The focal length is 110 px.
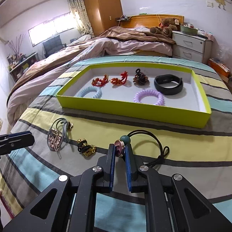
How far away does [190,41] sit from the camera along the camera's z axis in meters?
0.72

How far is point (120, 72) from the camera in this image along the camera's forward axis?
275 millimetres

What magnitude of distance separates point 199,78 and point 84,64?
41.1 cm

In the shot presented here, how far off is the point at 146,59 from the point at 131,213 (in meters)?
0.40

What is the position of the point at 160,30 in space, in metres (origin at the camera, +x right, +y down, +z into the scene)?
(0.557, -1.091, 0.994)

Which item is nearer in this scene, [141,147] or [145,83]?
[141,147]

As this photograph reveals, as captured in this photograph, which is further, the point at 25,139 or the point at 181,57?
the point at 181,57

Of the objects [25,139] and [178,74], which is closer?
[25,139]

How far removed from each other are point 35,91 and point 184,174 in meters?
0.79

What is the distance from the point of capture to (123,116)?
0.18 meters

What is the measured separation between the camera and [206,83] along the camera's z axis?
0.20m

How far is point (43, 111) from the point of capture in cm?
23.0

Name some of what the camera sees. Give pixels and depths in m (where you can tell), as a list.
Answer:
- lime tray [132,111]: 0.157 m
- black band [169,84]
- black-and-gold tie [86,149]
- rose-gold clip [55,139]: 0.165 m
- pink round charm [119,149]: 0.119 m
- black hair tie [155,141]

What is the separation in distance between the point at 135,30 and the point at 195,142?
72.44 inches

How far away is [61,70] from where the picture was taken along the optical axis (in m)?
0.59

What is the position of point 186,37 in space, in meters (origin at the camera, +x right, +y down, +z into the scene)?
(0.711, -0.818, 0.741)

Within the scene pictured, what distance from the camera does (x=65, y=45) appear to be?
6.384 feet

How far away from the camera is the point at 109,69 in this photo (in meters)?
0.28
